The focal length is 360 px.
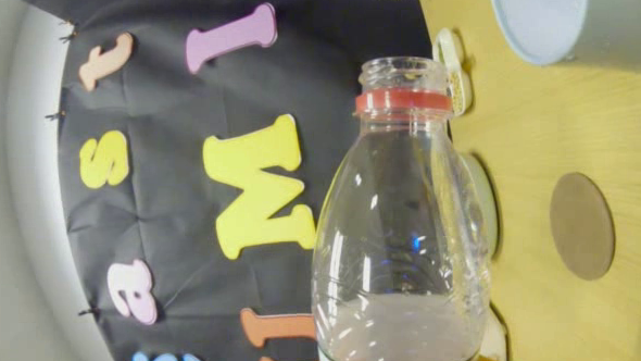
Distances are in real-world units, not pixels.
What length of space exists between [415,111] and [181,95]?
1.014m

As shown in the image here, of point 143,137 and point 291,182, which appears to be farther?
point 143,137

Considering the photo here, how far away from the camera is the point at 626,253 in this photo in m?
0.194

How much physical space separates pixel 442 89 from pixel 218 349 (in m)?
1.121

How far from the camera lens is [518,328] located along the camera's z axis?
0.467 metres

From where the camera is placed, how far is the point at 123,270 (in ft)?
3.549

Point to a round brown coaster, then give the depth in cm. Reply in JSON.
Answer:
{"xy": [581, 225], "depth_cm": 26.1}

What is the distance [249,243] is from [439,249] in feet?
2.832

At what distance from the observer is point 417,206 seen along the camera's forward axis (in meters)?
0.097

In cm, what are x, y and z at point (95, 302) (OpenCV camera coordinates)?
(-94.7, 50.3, 114.4)

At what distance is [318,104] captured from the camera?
0.845 metres

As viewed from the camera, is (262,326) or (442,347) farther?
(262,326)

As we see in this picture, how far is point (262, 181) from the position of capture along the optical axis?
0.895 m

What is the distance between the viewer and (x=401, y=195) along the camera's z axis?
0.323ft

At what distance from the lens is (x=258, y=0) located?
891 millimetres

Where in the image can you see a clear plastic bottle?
[396,253]

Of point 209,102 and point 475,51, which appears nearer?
point 475,51

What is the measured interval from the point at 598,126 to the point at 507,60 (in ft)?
0.608

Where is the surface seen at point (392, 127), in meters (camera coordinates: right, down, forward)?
(0.021, -0.019, 0.106)
